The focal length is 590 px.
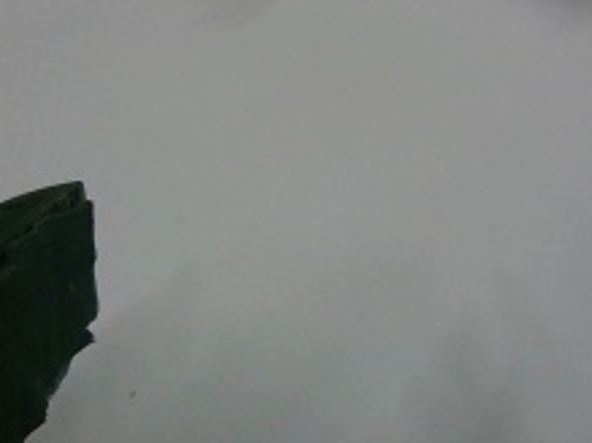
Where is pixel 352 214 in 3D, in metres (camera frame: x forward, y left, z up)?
(0.204, -0.020, 0.003)

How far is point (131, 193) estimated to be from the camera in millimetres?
206

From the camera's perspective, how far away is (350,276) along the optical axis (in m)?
0.184

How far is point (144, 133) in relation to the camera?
0.229 m

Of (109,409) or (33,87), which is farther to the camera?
(33,87)

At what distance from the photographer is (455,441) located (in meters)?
0.149

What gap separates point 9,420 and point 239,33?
246 millimetres

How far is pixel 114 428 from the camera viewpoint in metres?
0.148

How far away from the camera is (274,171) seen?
217 mm

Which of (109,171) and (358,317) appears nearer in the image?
(358,317)

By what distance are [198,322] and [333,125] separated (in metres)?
0.106

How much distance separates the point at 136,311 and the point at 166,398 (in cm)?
2.9

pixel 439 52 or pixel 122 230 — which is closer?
pixel 122 230

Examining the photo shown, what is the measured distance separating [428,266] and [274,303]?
0.170ft

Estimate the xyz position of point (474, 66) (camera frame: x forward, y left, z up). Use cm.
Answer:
(28.0, -8.7, 7.6)

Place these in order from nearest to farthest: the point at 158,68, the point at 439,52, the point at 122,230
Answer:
the point at 122,230 < the point at 158,68 < the point at 439,52

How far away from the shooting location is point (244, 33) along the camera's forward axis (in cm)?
28.8

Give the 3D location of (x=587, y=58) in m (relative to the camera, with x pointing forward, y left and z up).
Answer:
(0.293, -0.151, 0.085)

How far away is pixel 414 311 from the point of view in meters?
0.176

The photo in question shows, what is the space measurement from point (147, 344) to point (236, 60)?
0.499 feet

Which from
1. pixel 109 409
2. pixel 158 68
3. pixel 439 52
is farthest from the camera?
pixel 439 52

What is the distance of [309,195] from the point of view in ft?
0.685

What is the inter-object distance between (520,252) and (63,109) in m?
0.183
